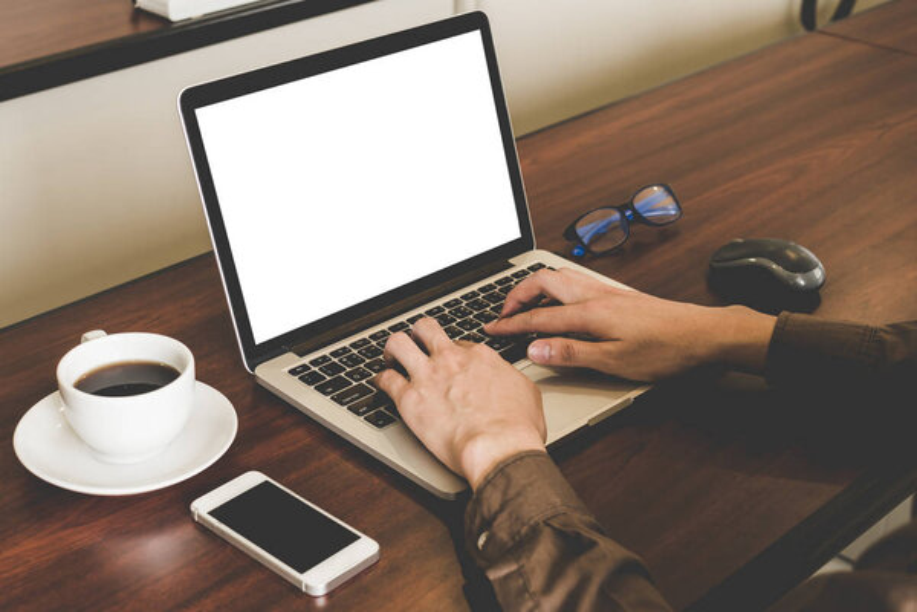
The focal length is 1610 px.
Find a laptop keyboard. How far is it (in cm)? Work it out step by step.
Location: (367, 349)
Edge pixels: (315, 389), (547, 266)
Size in pixels = sqrt((547 - 315)**2 + (389 - 266)**2) = 263 px
True size ~ 19.2 cm
Depth = focal length * true size / size in pixels = 1610 * 19.2 / 263 = 117.5 cm
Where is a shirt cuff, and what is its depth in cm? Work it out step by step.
Location: (517, 504)
Edge pixels: (466, 540), (560, 472)
Size in pixels = sqrt((560 - 466)**2 + (540 - 472)**2) = 116 px
True size ~ 7.3 cm
Depth = focal length * true size / size in pixels = 1610 * 7.3 / 116 = 101.3 cm
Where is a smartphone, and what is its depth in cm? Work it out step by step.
Location: (286, 533)
Edge pixels: (205, 494), (364, 568)
Size in pixels = sqrt((364 - 205)**2 + (568 - 494)**2) = 175 px
True size ~ 11.2 cm
Depth = focal length * true size / size in pixels = 1610 * 11.2 / 175 = 103.0 cm
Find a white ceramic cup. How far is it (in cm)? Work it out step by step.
Location: (130, 412)
Edge pixels: (57, 372), (187, 416)
Size in pixels = sqrt((187 - 57)**2 + (416 - 372)**2) = 137 px
True size ~ 8.9 cm
Depth = focal length * true size / size in pixels = 1610 * 8.9 / 137 = 104.6 cm
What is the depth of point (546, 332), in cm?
118.7
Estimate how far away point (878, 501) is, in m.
1.101
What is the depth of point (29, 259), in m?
1.418
